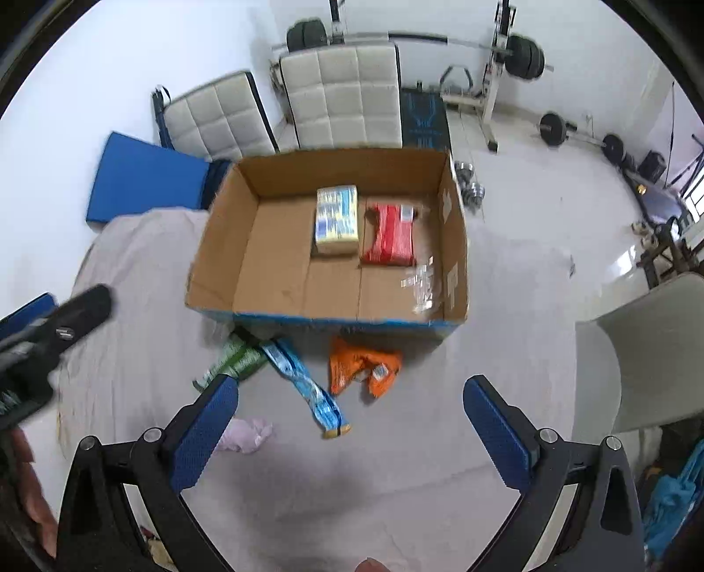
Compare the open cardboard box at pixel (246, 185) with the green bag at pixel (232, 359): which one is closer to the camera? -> green bag
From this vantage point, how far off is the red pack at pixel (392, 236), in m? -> 0.357
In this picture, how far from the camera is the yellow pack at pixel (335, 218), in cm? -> 36.3
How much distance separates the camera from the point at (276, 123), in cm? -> 154.1
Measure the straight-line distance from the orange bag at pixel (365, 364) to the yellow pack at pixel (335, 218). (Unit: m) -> 0.199
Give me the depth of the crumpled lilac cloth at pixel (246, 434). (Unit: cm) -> 32.2
